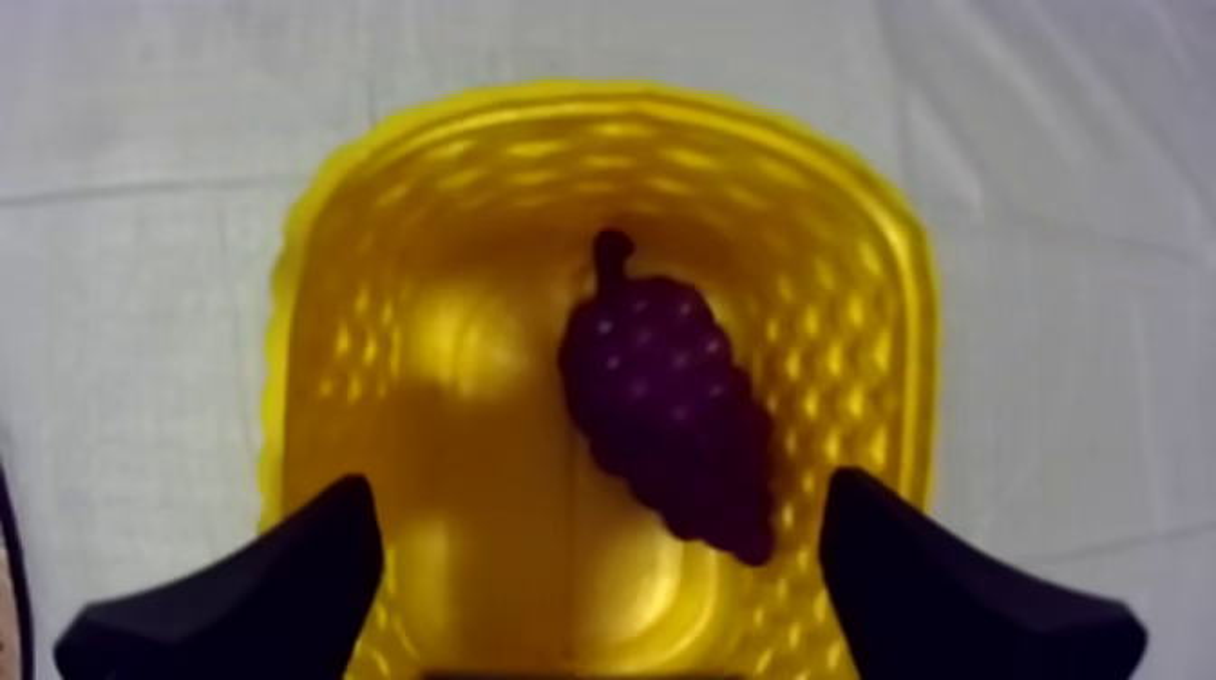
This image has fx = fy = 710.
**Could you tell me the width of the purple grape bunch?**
2.3 inches

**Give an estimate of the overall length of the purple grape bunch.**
4.6 inches

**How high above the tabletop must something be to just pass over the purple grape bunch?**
1.6 inches

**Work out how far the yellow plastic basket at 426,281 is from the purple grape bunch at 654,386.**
3.4 inches

